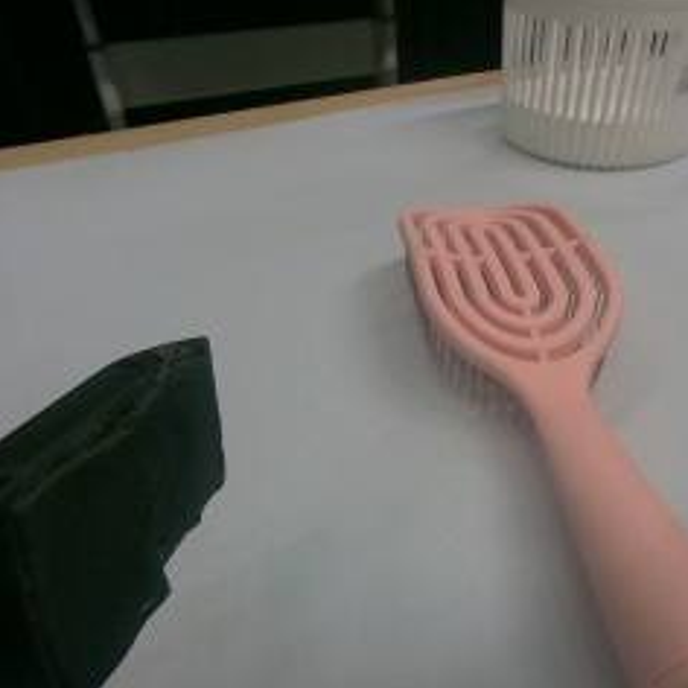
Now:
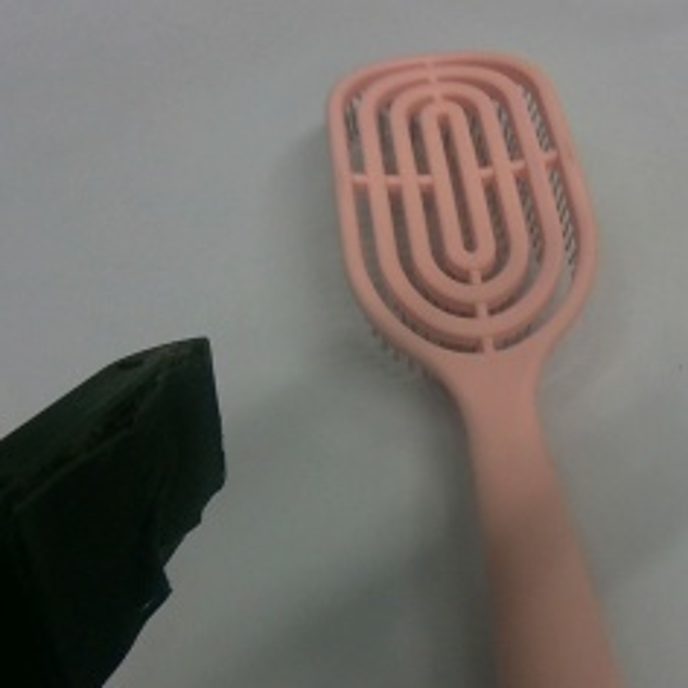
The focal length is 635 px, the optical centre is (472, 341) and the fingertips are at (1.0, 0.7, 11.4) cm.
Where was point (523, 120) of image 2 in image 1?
[550, 229]
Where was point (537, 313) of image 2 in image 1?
[581, 336]
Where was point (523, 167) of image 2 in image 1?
[554, 251]
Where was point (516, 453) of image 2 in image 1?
[582, 422]
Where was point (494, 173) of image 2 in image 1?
[532, 255]
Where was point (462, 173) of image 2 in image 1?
[507, 256]
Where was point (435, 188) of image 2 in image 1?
[488, 262]
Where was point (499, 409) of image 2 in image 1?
[562, 399]
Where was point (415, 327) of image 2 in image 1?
[483, 341]
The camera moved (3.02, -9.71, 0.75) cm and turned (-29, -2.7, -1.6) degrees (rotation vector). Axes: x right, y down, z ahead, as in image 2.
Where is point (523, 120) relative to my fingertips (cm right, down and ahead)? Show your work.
Match in image 1: (550, 229)
Lens distortion: small
Corrected for the turn = (550, 229) rotated by (29, 2.7, 1.6) degrees = (616, -172)
Parallax in y = -172 - 120 = -292 px
Pixels from centre = -172 - 341 = -513 px
Depth = (focal length · move down - pixels from centre · move ahead) / parallax = (635 · (-9.71) - (-513) · 0.75) / (-292) = (-6165.85 - (-384.75)) / (-292) = -5781.1 / (-292) = 19.8 cm
Right of the camera = (x - centre x) · depth / focal length = (523 - 472) · 19.8 / 635 = 1.6 cm
Down from the camera = (y - centre y) · depth / focal length = (120 - 341) · 19.8 / 635 = -6.9 cm
Offset = (right, down, depth) - fingertips = (1.6, -6.9, 19.8) - (1.0, 0.7, 11.4) = (0.6, -7.6, 8.4) cm
If I closed now, would that point be between the fingertips? no
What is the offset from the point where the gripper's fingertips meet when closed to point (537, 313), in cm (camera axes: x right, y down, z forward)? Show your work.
Match in image 1: (581, 336)
Lens distortion: small
Corrected for the turn = (581, 336) rotated by (29, 2.7, 1.6) degrees = (636, -15)
Parallax in y = -15 - 313 = -328 px
Pixels from centre = -15 - 341 = -356 px
Depth = (focal length · move down - pixels from centre · move ahead) / parallax = (635 · (-9.71) - (-356) · 0.75) / (-328) = (-6165.85 - (-267)) / (-328) = -5898.85 / (-328) = 18.0 cm
Right of the camera = (x - centre x) · depth / focal length = (537 - 472) · 18.0 / 635 = 1.8 cm
Down from the camera = (y - centre y) · depth / focal length = (313 - 341) · 18.0 / 635 = -0.8 cm
Offset = (right, down, depth) - fingertips = (1.8, -0.8, 18.0) - (1.0, 0.7, 11.4) = (0.8, -1.5, 6.6) cm
If I closed now, would that point be between the fingertips? no
